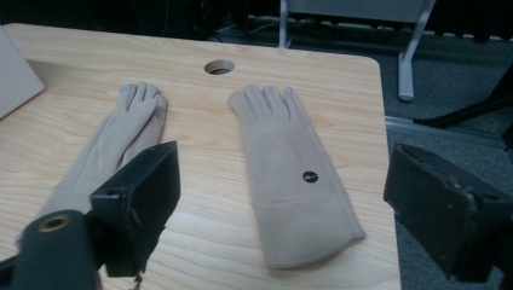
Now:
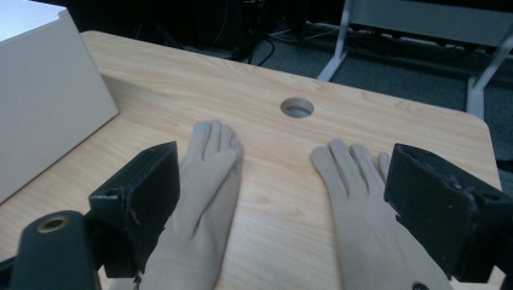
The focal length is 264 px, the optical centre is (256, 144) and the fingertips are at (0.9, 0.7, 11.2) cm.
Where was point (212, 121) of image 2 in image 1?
[138, 83]
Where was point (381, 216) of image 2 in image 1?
[281, 130]
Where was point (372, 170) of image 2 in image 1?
[277, 101]
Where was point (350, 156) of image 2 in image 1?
[260, 94]
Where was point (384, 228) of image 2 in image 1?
[282, 138]
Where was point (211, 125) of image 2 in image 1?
[136, 86]
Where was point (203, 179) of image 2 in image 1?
[126, 124]
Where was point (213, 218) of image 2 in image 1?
[136, 153]
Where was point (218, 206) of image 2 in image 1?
[140, 144]
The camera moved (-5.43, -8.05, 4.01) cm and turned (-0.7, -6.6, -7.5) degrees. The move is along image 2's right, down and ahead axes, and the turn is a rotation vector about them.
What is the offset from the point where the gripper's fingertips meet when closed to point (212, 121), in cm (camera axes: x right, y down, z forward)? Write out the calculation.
In image 1: (138, 83)
Lens distortion: small
With the camera's turn undone = (138, 83) rotated by (0.7, 6.6, 7.5) degrees = (181, 70)
Parallax in y = 70 - 121 = -51 px
Pixels from centre = 70 - 144 = -74 px
Depth = (focal length * move down - pixels from centre * move ahead) / parallax = (264 * (-8.05) - (-74) * 4.01) / (-51) = (-2125.2 - (-296.74)) / (-51) = -1828.46 / (-51) = 35.9 cm
Right of the camera = (x - centre x) * depth / focal length = (212 - 256) * 35.9 / 264 = -6.0 cm
Down from the camera = (y - centre y) * depth / focal length = (121 - 144) * 35.9 / 264 = -3.1 cm
From the fingertips = (right, down, depth) - fingertips = (-6.0, -3.1, 35.9) - (0.9, 0.7, 11.2) = (-6.9, -3.8, 24.7) cm
Is that point where the fingertips would close? no
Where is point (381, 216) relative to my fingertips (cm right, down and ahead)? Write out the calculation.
In image 1: (281, 130)
Lens distortion: small
With the camera's turn undone = (281, 130) rotated by (0.7, 6.6, 7.5) degrees = (314, 132)
Parallax in y = 132 - 216 = -84 px
Pixels from centre = 132 - 144 = -12 px
Depth = (focal length * move down - pixels from centre * move ahead) / parallax = (264 * (-8.05) - (-12) * 4.01) / (-84) = (-2125.2 - (-48.12)) / (-84) = -2077.08 / (-84) = 24.7 cm
Right of the camera ≈ 11.9 cm
Down from the camera ≈ 6.9 cm
From the fingertips = (right, down, depth) - fingertips = (11.9, 6.9, 24.7) - (0.9, 0.7, 11.2) = (11.0, 6.2, 13.5) cm
Is that point where the fingertips would close? no
